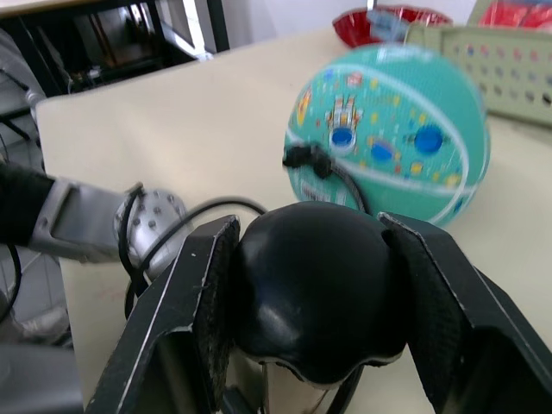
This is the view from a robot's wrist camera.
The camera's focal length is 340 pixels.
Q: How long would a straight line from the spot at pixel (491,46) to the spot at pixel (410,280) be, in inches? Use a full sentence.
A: Going straight from the spot at pixel (491,46) to the spot at pixel (410,280) covers 17.9 inches.
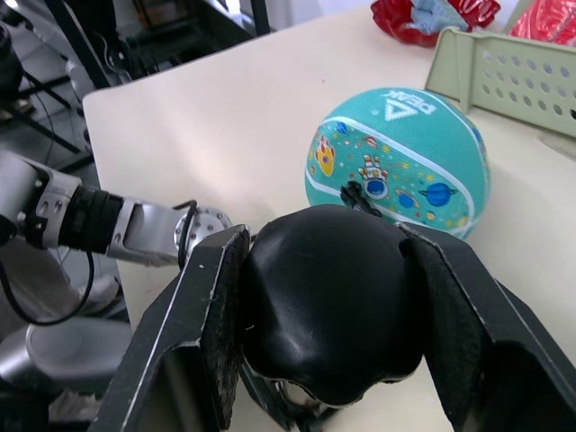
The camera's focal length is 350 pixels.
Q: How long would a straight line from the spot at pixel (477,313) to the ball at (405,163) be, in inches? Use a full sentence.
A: Going straight from the spot at pixel (477,313) to the ball at (405,163) covers 8.9 inches.
